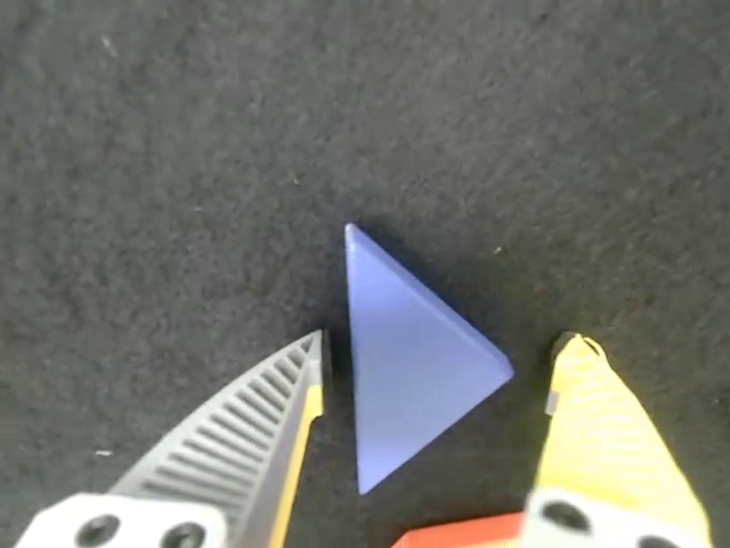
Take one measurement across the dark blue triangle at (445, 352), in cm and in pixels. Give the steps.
Real size ~ 3.3 cm
Opposite edges: (351, 358), (501, 350)
Apparent size = sqrt((501 - 351)**2 + (358 - 350)**2) = 150 px
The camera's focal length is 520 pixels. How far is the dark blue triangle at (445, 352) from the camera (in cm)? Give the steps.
Distance = focal length * real size / apparent size = 520 * 3.3 / 150 = 11.4 cm
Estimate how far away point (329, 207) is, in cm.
10.0
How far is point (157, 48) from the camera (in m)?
0.087
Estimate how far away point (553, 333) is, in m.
0.115
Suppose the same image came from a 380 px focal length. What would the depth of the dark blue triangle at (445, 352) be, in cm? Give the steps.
Distance = focal length * real size / apparent size = 380 * 3.3 / 150 = 8.4 cm
